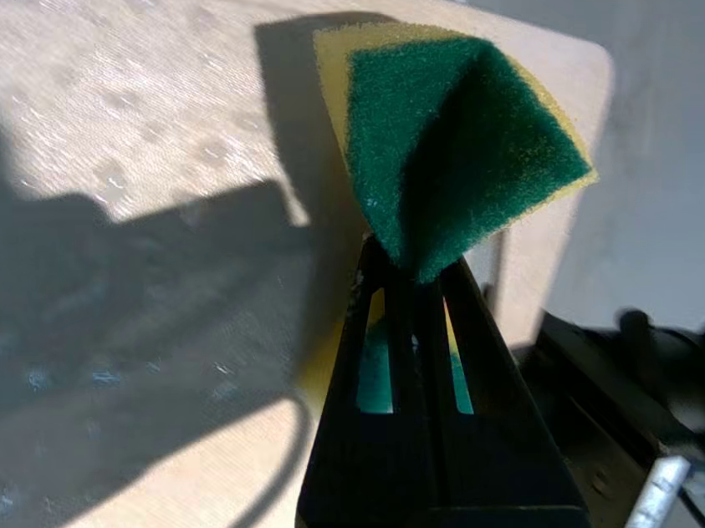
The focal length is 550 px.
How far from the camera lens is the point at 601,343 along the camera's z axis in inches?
8.30

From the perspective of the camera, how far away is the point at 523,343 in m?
0.21

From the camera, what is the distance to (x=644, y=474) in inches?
6.48

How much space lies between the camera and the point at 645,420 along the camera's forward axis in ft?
0.56

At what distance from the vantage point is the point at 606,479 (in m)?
0.18
